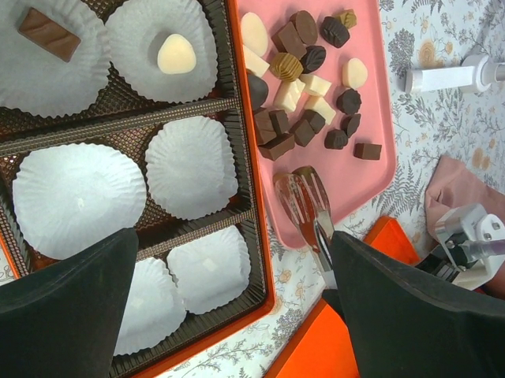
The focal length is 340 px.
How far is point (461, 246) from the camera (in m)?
0.244
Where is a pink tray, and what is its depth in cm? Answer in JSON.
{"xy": [377, 94], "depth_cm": 44.7}
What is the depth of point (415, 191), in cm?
54.7
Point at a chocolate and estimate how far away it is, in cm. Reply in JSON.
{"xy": [306, 79], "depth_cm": 36.2}
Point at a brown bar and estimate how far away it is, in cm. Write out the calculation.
Pixel: (50, 34)
Opposite edges: (41, 47), (57, 23)
Size in pixels = √((57 - 41)² + (47 - 23)²) = 29 px
Physical size ≈ 2.1 cm
Distance from the camera = focal length × physical size / size in pixels = 340 × 2.1 / 29 = 24.6 cm
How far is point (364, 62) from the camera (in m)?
0.419
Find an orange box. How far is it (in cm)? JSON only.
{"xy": [263, 236], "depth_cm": 32.9}
